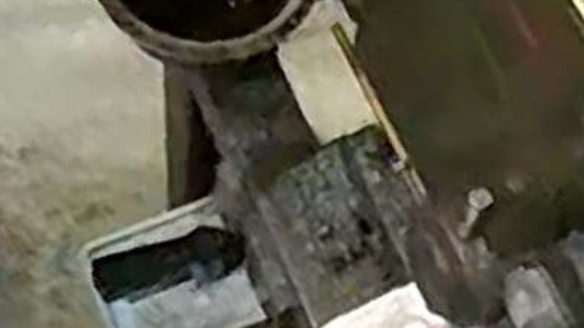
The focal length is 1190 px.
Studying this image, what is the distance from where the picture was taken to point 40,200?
153.6 centimetres

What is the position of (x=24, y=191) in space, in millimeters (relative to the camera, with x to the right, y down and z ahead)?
(-348, 36, 1540)

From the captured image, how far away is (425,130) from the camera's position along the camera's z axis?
67.8 cm

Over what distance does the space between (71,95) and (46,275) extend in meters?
0.275

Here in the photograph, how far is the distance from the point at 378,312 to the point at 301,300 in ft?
0.167

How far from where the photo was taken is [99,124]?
160.7 centimetres

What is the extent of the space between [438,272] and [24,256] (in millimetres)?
1027

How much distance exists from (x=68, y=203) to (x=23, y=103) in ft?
0.494

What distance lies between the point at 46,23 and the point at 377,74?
1.080 metres

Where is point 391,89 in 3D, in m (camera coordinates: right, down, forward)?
(0.054, -0.041, 0.657)

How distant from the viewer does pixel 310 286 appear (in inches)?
27.21

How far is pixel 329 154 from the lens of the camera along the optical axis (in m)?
0.728

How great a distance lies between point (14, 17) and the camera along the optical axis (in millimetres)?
1657

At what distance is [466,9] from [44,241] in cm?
100.9

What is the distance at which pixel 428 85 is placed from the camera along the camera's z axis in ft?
2.135

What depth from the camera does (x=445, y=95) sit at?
65.2 cm

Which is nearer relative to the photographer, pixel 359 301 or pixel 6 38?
pixel 359 301

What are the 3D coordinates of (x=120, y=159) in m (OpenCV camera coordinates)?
(-0.229, -0.006, 1.583)

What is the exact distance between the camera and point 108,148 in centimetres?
159.1
